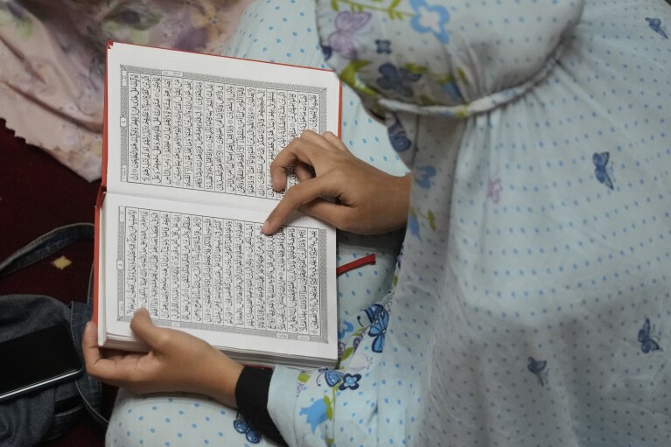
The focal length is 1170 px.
Query: Ignore everything else; how wide is the open book seen at [212, 206], in centimeters? Spell it out.
Result: twenty-seven centimetres
Query: From where this photo was taken, how far away is the open book seen at [212, 206], in centimeters? Spell it out.
Result: one hundred centimetres
